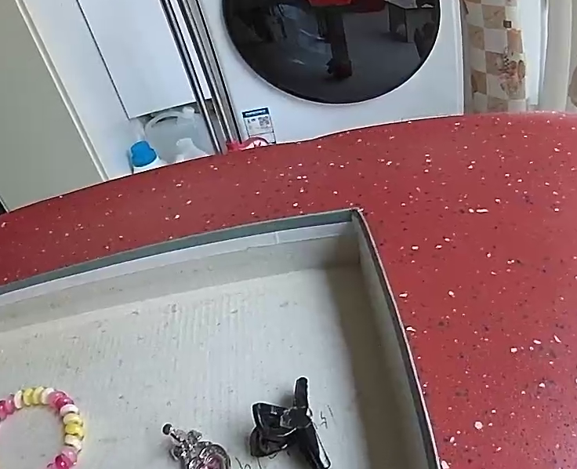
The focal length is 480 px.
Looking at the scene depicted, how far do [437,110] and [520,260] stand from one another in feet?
3.495

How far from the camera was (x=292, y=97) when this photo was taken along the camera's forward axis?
1187 millimetres

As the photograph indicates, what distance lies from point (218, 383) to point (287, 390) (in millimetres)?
33

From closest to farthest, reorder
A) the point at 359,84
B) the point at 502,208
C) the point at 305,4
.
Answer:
the point at 502,208 < the point at 305,4 < the point at 359,84

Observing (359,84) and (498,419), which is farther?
(359,84)

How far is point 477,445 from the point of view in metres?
0.176

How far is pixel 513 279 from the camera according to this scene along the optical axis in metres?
0.243

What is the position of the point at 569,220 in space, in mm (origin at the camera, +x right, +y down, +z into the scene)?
(180, -20, 274)

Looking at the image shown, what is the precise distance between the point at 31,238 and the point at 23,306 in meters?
0.122

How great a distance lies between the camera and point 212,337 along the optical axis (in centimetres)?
23.7

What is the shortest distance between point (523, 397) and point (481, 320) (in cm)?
4.6

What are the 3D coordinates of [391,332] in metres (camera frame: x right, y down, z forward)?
(0.043, 0.039, 0.195)

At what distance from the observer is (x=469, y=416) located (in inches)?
7.34

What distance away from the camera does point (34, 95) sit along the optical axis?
0.821m

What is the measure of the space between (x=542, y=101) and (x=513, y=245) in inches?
41.28

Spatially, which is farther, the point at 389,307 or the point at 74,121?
the point at 74,121

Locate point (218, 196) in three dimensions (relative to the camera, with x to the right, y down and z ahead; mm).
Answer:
(-50, -28, 346)

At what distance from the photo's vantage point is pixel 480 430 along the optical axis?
0.181 m

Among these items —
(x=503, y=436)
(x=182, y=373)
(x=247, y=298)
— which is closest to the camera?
(x=503, y=436)

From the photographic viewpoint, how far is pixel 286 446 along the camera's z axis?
181mm

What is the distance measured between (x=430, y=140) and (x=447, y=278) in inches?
5.92

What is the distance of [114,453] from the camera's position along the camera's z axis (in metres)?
0.191

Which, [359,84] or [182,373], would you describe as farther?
[359,84]
